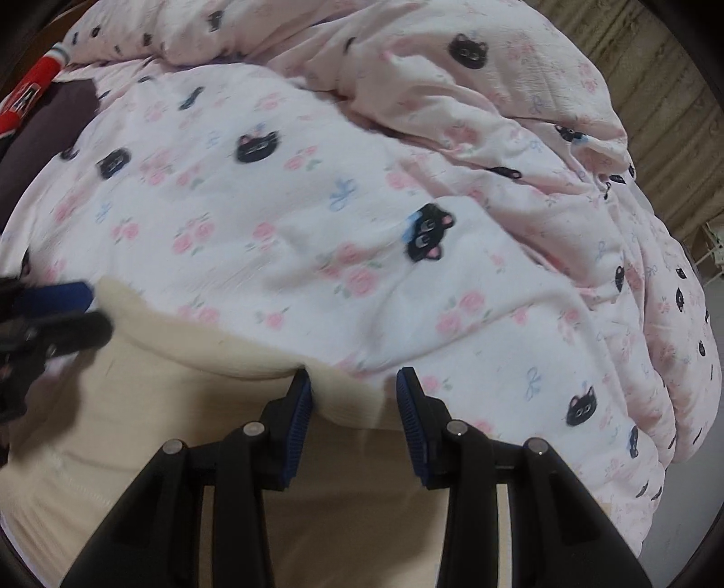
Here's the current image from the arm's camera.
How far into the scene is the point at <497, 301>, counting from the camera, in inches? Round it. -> 5 in
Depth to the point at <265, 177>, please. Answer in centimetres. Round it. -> 15 cm
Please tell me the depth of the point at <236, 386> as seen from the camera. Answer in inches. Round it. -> 5 in
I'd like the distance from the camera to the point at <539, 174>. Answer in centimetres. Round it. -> 15 cm
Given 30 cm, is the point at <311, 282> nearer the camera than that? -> yes
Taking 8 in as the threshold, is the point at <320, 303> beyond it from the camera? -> no
